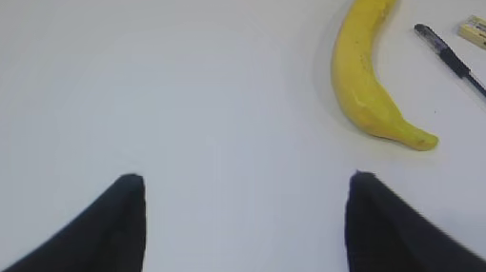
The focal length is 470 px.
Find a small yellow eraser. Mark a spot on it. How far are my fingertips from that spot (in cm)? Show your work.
Where the fingertips would meet: at (245, 207), depth ≈ 12.0 cm
Small yellow eraser: at (480, 31), depth ≈ 43.7 cm
Ahead = object depth − fingertip depth = 43.7 − 12.0 = 31.7 cm
Right of the fingertips ≈ 22.3 cm
Down from the fingertips ≈ -8.0 cm
Straight-line distance = √(ahead² + right² + down²) = √(31.7² + 22.3² + (-8.0)²) = 39.6 cm
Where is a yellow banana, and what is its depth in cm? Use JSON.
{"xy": [364, 67], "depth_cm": 39.0}
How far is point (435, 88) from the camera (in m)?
0.414
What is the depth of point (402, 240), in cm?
8.5
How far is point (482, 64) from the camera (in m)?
0.427
